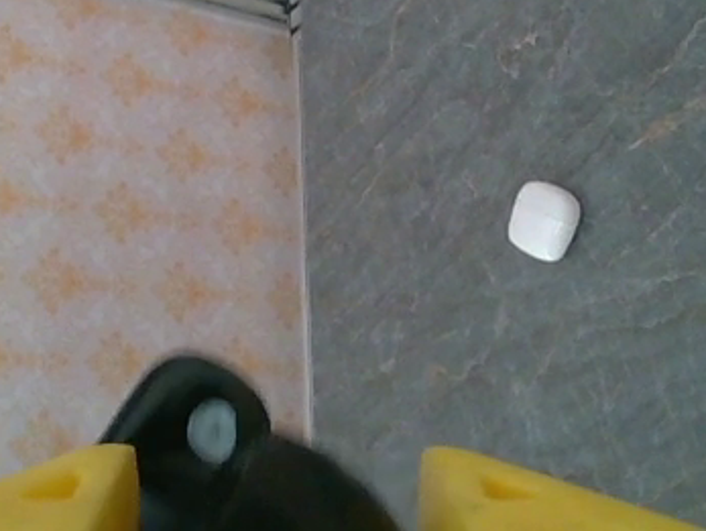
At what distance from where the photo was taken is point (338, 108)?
28.98 inches

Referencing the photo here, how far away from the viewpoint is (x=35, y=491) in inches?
3.12

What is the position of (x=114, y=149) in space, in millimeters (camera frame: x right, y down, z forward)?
(-236, -114, 765)

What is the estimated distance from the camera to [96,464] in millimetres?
85

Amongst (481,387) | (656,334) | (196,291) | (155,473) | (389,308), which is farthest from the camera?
(196,291)

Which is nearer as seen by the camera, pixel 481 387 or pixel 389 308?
pixel 481 387

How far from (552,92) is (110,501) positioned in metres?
0.49

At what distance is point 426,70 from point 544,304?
0.723ft

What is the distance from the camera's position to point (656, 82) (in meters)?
0.46

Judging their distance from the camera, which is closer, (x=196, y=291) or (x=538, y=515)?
(x=538, y=515)

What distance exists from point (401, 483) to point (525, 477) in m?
0.56

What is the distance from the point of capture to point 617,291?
47.6 cm

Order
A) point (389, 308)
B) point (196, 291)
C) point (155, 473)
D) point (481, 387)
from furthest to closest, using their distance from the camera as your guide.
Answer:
1. point (196, 291)
2. point (389, 308)
3. point (481, 387)
4. point (155, 473)

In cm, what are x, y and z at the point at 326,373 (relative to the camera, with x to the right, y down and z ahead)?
(-2.5, 9.4, 72.0)

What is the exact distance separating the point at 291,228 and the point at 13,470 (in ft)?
1.20

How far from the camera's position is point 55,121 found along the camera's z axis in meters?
0.73

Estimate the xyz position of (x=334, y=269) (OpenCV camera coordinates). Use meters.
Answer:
(-0.018, 0.003, 0.723)

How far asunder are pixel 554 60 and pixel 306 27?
34.7 cm

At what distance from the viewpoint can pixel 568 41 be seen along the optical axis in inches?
20.29

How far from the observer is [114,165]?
0.76 metres

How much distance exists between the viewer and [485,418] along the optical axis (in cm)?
55.6

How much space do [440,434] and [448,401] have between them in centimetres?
2.5

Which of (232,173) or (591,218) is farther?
(232,173)
